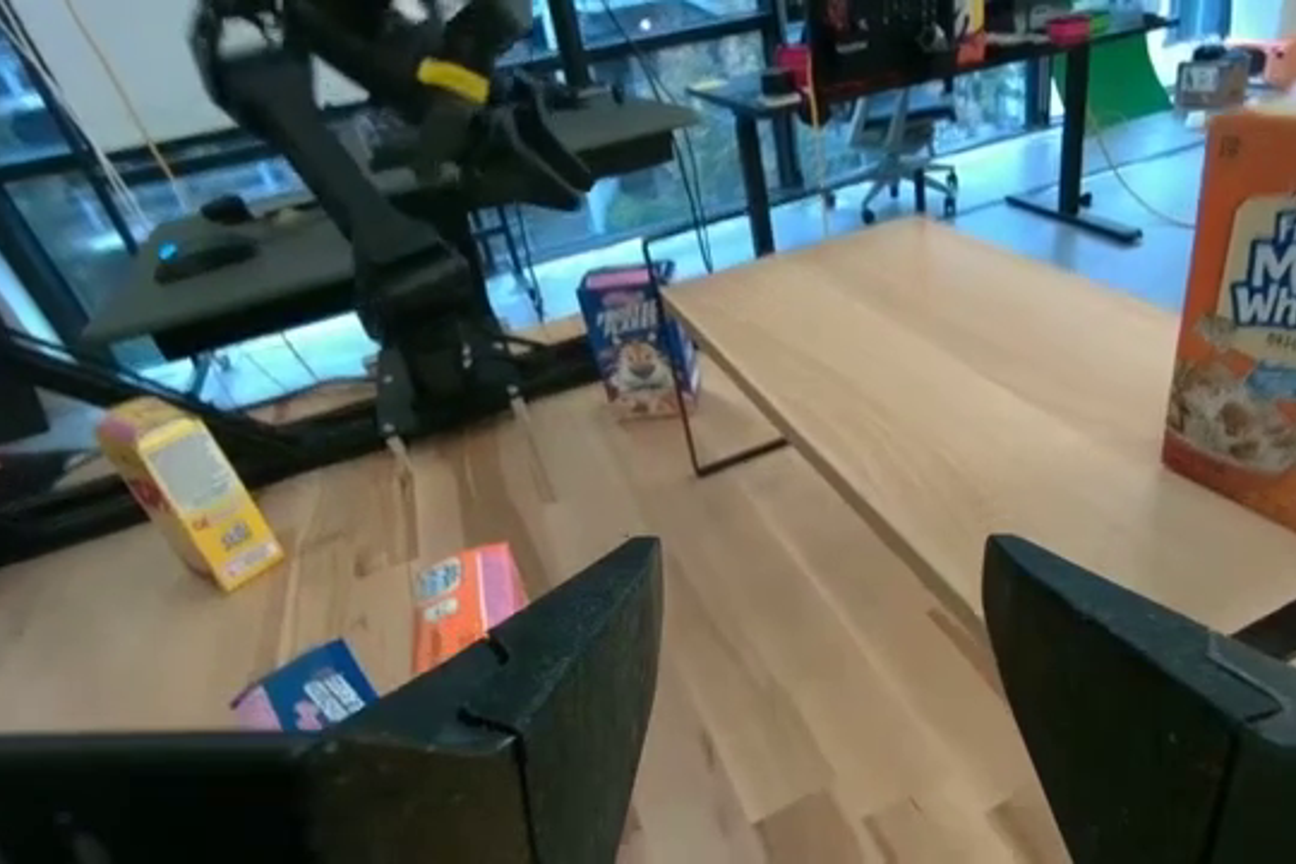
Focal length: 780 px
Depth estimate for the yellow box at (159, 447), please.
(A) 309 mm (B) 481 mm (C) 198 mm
B
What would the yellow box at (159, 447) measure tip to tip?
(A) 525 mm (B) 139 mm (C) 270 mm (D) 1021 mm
B
